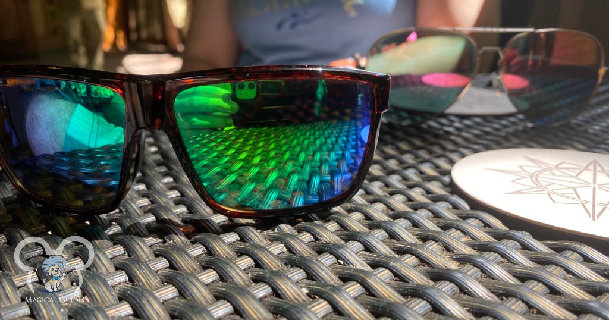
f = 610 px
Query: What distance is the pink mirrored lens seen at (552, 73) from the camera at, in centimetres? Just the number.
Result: 31.0
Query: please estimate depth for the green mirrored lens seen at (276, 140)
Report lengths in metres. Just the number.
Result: 0.202
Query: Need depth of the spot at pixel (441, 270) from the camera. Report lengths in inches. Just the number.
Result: 6.7
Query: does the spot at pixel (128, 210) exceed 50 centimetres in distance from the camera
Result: No.
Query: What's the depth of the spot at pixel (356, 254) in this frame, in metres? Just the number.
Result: 0.178
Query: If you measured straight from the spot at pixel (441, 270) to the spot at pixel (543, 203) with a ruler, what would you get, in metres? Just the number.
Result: 0.052
